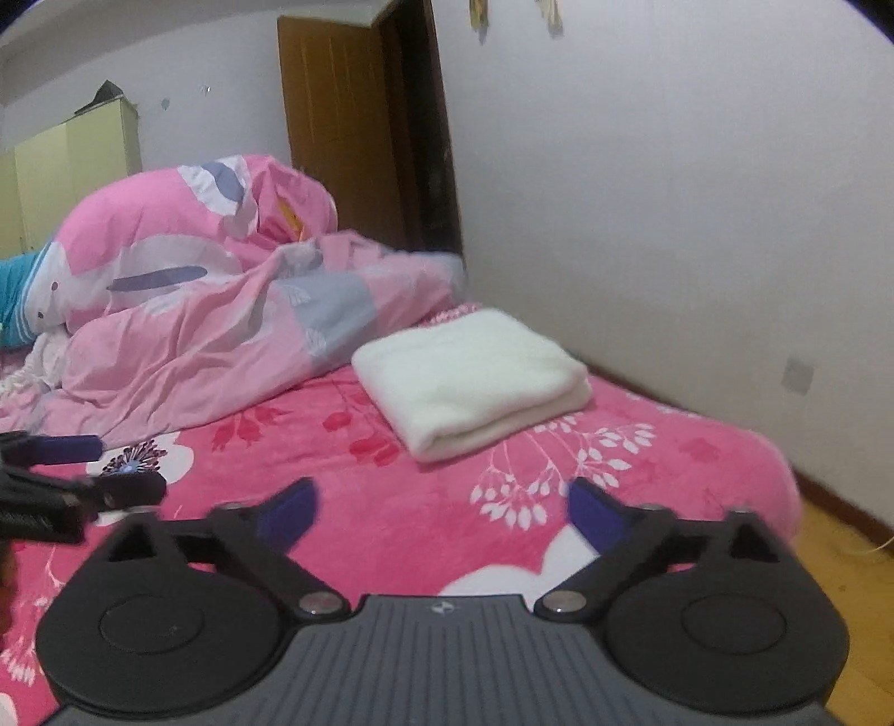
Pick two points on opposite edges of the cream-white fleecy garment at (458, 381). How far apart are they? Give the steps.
Actual size ~ 21.7 cm
Edge pixels: (381, 413), (555, 343)
Size in the image = sqrt((555 - 381)**2 + (413 - 343)**2) = 188 px
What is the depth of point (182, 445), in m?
0.509
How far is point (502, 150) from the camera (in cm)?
146.6
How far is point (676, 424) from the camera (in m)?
0.401
